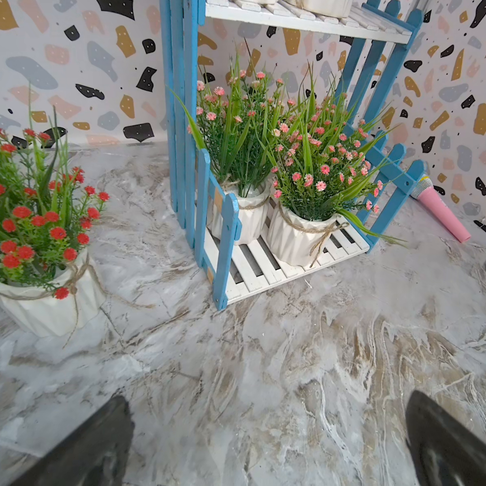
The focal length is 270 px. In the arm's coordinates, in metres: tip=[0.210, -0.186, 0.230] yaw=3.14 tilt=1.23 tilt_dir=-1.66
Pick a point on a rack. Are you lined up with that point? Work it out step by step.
Rack: pixel (244, 270)
Going straight down, the gripper lands at: (213, 479)
Offset right in the picture ≈ 0.015 m
Offset up in the picture ≈ 0.216 m
Picture right, in the arm's axes = (cos(yaw), sin(yaw)) = (cos(3.14), sin(3.14)) = (-1.000, 0.002)
Picture up, in the arm's axes = (-sin(yaw), cos(yaw)) = (-0.002, -1.000)
Move = offset right * picture right + offset up * picture up = 0.015 * (-1.000, 0.002) + 0.216 * (-0.002, -1.000) = (-0.015, -0.216) m
New position = tip + move = (0.210, -0.186) + (-0.015, -0.216) = (0.195, -0.402) m
Distance to move = sqrt((-0.015)^2 + (-0.216)^2) = 0.217 m
Lined up (within 0.02 m)? 0.217 >= 0.02, so no
